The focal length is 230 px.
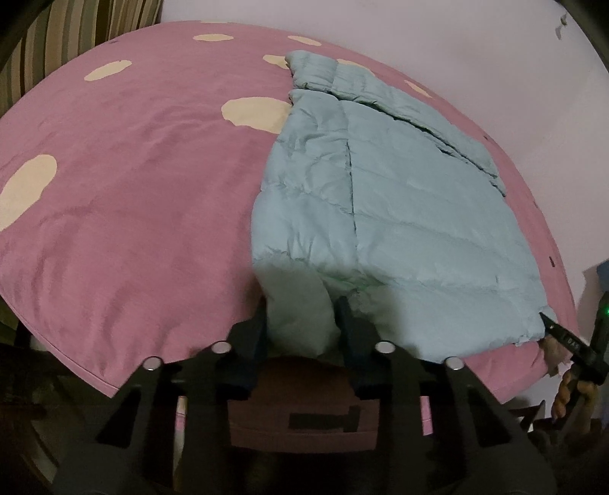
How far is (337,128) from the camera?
0.206m

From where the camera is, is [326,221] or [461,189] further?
[461,189]

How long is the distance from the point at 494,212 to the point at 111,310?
0.410 meters

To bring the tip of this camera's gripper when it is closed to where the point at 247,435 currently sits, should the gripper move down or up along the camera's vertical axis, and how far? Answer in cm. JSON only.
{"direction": "down", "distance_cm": 5.4}

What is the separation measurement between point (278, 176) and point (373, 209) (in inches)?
2.75

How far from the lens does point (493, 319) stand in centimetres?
13.7

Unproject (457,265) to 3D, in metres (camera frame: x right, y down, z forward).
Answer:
(0.118, 0.011, 0.155)

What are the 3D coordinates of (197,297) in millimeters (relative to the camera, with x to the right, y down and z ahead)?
(-56, 25, 115)

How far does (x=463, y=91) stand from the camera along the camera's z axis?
64.8 cm

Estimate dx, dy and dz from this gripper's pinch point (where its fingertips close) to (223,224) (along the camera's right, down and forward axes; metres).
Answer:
(-0.050, -0.051, 0.011)

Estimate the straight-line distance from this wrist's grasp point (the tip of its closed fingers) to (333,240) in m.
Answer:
0.044

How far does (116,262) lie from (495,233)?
355mm

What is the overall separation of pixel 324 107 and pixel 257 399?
10.28 inches

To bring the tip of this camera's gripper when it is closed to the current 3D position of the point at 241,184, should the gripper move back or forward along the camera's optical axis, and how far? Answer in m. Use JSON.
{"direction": "forward", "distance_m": 0.032}

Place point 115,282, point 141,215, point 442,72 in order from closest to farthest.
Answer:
1. point 115,282
2. point 141,215
3. point 442,72

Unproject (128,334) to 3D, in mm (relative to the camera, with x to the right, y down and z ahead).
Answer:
(-90, 43, 91)

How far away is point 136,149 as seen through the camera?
0.491 feet

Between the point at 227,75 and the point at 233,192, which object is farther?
the point at 227,75

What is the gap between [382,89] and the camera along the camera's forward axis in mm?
346

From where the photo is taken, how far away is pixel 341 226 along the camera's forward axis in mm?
144

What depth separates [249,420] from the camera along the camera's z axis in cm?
9.1

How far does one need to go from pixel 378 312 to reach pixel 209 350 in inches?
3.39

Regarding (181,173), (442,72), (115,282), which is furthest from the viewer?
(442,72)

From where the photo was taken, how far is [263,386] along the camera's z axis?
0.102 m

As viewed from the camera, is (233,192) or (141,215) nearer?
(141,215)

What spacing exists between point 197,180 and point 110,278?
3.56 inches

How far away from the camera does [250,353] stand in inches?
2.97
